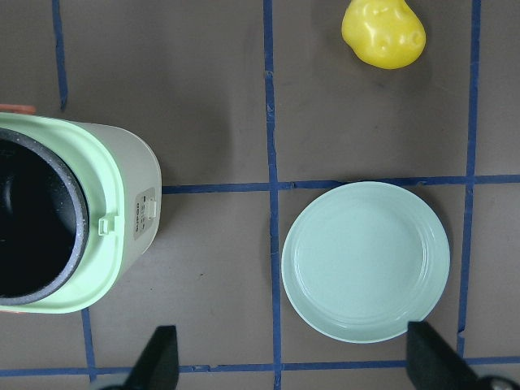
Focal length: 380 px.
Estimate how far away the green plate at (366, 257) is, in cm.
46.0
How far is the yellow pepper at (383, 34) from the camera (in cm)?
38.9
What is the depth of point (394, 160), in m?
0.453
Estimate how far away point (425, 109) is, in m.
0.443
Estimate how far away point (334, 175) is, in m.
0.456
